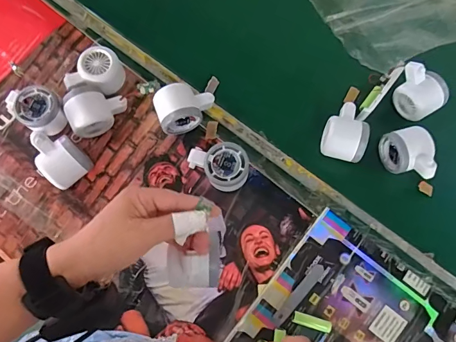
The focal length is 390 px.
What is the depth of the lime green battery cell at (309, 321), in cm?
50.2
